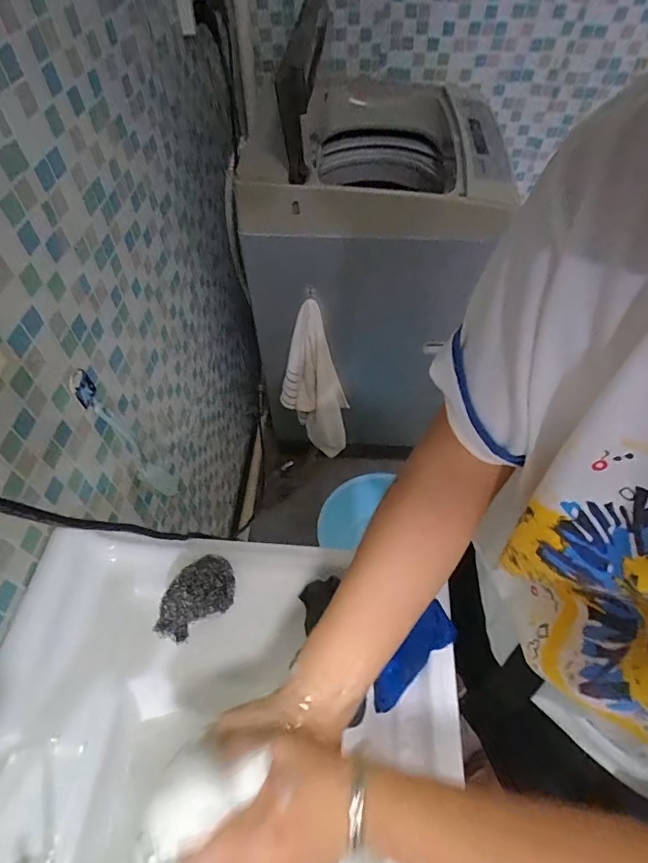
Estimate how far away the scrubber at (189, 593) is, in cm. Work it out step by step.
Endpoints: (153, 629), (233, 572)
Physical span ≈ 11.0 cm
Span in the image = √((233 − 153)² + (629 − 572)²) = 98 px
Focal length ≈ 460 px
Distance = focal length × physical span ÷ span in the image = 460 × 11.0 ÷ 98 = 51.6 cm
